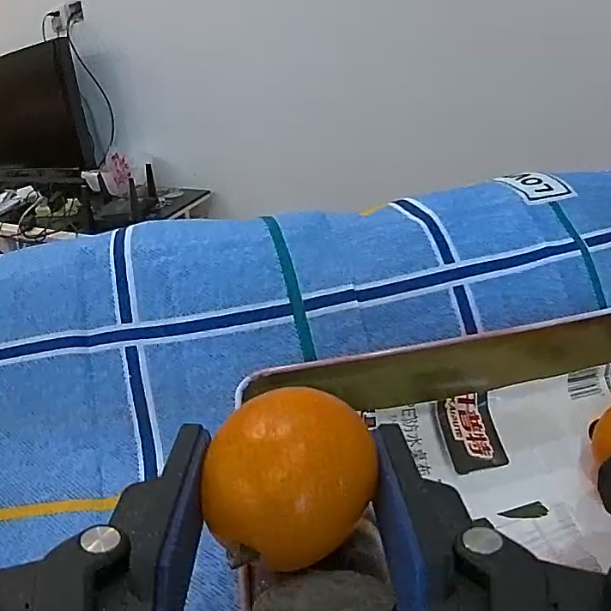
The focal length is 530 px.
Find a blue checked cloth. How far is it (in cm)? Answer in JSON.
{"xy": [119, 337], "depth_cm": 23.2}
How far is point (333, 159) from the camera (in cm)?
130.0
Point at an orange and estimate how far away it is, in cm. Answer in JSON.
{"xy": [291, 469], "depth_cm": 9.5}
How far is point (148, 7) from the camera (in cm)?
131.7
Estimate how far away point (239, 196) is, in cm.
150.5
